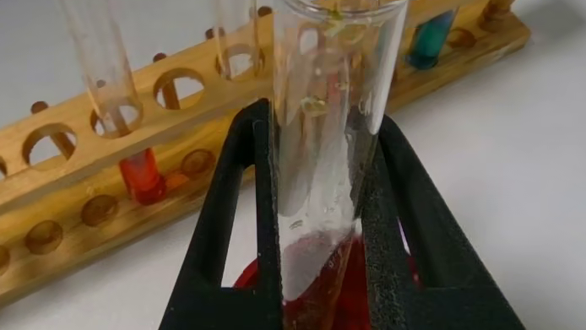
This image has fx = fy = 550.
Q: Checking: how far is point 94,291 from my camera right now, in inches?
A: approximately 11.0 inches
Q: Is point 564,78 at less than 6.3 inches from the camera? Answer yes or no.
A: no
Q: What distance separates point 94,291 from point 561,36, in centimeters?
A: approximately 32.8 centimeters
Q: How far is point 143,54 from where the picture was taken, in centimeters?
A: approximately 35.3 centimeters
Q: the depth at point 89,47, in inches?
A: approximately 7.0 inches
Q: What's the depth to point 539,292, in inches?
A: approximately 11.2 inches
